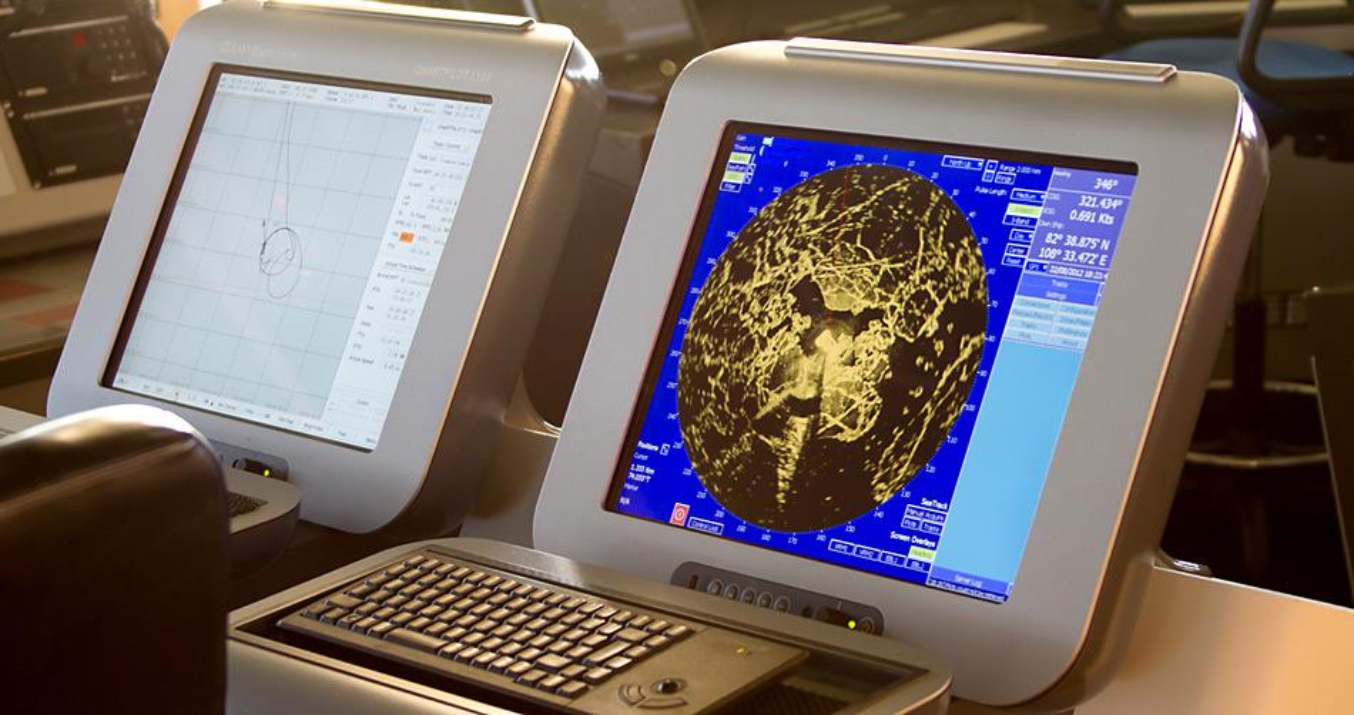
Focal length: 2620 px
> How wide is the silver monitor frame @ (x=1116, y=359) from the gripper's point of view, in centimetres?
46.9
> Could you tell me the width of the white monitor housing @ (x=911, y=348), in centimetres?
51.9
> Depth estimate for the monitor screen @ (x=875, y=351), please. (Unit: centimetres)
188.9
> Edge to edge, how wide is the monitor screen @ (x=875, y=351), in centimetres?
41.6
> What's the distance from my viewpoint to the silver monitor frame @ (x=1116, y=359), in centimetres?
177.6
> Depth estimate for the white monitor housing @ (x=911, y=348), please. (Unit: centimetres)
187.2
